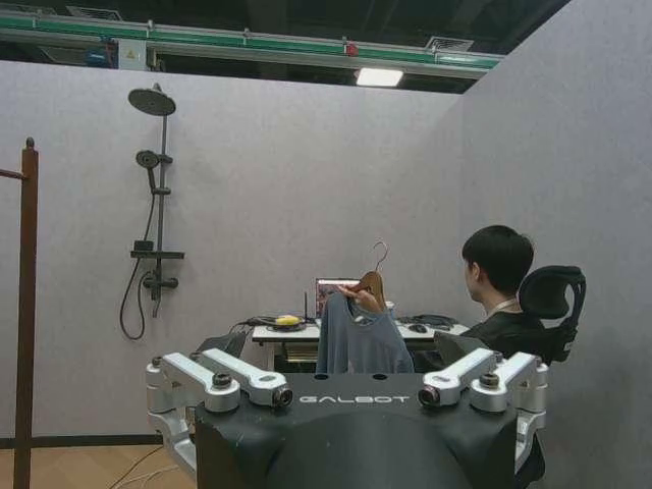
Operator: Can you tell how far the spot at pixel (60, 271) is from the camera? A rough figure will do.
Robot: Roughly 2.3 m.
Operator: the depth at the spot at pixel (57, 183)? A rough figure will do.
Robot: Roughly 2.3 m.
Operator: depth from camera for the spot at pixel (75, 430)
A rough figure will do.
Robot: Roughly 2.3 m.
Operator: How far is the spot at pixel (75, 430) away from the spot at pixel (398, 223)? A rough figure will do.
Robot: Roughly 2.3 m.
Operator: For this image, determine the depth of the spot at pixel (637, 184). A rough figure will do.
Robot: Roughly 1.3 m.
